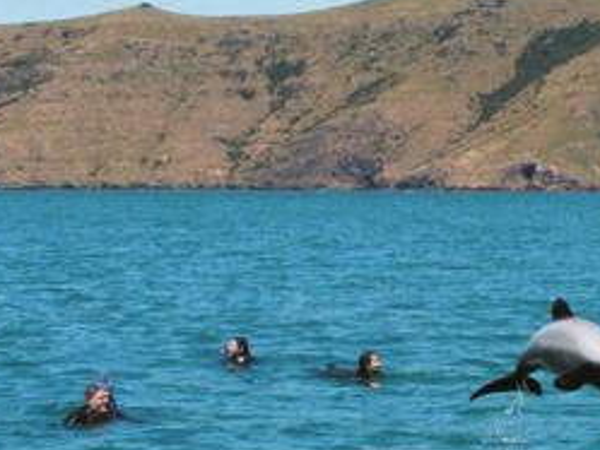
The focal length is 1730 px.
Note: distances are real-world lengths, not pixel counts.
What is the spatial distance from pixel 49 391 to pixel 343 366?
30.6 ft

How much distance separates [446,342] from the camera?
171ft

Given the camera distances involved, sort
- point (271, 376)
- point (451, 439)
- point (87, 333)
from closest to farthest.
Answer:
point (451, 439), point (271, 376), point (87, 333)

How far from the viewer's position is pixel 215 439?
3240 centimetres

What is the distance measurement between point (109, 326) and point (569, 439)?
92.1ft

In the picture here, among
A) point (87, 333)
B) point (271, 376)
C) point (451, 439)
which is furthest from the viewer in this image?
point (87, 333)

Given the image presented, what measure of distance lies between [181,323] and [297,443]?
28.1 m

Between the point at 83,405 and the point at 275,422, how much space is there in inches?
152

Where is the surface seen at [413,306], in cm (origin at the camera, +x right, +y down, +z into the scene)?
(440, 319, 6697)

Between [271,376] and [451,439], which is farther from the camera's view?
[271,376]

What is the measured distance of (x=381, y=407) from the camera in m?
37.1

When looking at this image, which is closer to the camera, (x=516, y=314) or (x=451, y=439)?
(x=451, y=439)

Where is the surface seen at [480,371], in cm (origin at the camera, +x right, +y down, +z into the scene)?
(465, 379, 4422)

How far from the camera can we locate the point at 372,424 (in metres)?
34.5

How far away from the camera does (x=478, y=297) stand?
72.7m

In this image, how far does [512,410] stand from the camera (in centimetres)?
3590

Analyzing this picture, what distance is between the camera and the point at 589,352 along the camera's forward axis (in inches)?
655

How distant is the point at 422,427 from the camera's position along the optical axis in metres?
34.4

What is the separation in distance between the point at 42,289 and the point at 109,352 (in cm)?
2849

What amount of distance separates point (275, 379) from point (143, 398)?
4867mm

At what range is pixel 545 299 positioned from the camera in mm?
71445

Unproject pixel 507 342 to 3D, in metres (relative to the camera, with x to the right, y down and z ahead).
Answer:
(6.31, 3.59, 52.24)
